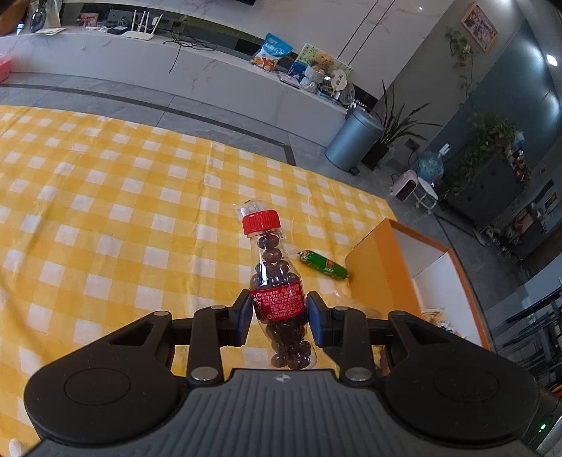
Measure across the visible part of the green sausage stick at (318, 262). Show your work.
Real size ~ 8.8 cm
Edges: (298, 252), (347, 277)
Size in the image = sqrt((347 - 298)**2 + (277 - 252)**2) = 55 px
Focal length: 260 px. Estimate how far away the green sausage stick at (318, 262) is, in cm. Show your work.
Distance = focal length * real size / size in the image = 260 * 8.8 / 55 = 41.6 cm
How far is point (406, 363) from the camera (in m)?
0.060
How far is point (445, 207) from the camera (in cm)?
239.0
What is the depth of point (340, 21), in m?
1.268
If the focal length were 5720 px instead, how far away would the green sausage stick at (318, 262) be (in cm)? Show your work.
Distance = focal length * real size / size in the image = 5720 * 8.8 / 55 = 915.2 cm
